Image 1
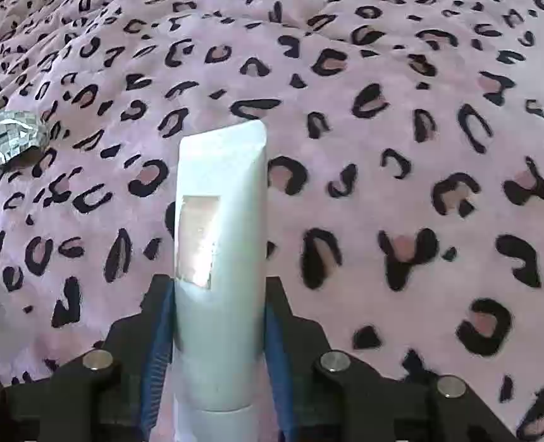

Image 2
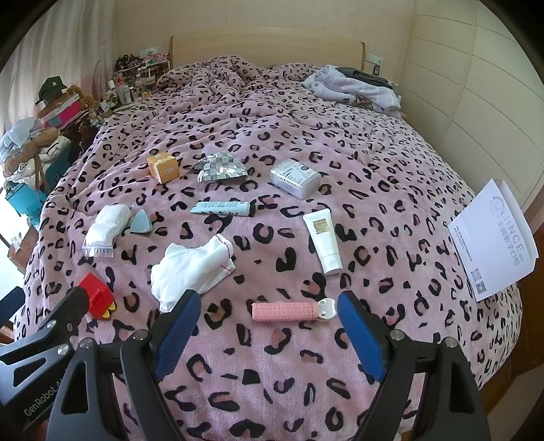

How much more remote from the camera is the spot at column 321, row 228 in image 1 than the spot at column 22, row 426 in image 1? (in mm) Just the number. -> 184
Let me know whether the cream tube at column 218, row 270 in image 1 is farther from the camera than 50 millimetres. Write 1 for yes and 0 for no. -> 1
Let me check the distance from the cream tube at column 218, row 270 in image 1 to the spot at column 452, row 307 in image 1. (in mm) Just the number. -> 164
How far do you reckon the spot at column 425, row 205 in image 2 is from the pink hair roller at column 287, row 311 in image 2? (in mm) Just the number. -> 410
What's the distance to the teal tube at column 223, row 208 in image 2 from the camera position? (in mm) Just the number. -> 346
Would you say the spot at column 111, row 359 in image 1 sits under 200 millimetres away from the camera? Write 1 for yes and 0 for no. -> 1
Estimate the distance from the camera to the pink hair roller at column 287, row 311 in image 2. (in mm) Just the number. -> 245
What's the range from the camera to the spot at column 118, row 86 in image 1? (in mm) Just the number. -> 383
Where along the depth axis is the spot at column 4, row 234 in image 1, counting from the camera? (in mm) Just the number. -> 301
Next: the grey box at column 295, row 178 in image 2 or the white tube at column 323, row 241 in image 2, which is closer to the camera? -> white tube
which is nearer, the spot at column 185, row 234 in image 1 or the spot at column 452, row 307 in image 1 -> spot at column 185, row 234 in image 1
